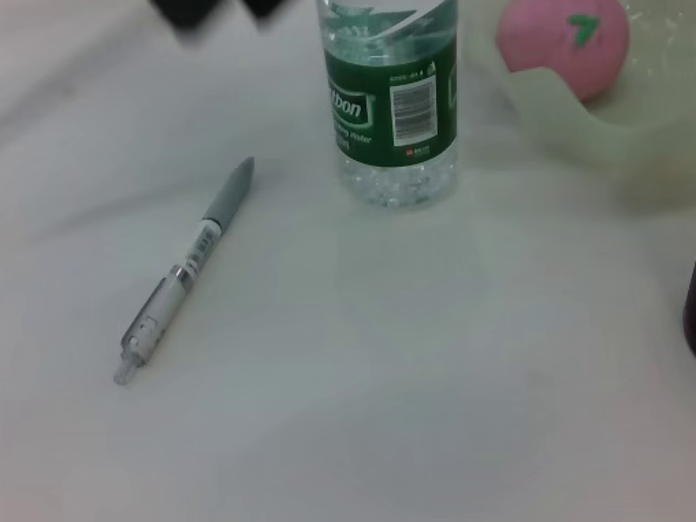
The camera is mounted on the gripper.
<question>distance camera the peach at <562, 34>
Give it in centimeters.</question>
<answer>About 41.6 cm from the camera.</answer>
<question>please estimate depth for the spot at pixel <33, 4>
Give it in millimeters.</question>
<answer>I'd say 621 mm.</answer>
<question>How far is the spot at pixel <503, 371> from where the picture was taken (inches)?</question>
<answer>I'd estimate 13.0 in.</answer>
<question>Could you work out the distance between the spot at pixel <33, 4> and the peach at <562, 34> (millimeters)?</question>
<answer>I'd say 406 mm.</answer>
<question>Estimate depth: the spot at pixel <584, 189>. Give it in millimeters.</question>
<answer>I'd say 405 mm.</answer>
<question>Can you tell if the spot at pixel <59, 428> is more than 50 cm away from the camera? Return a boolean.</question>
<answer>false</answer>
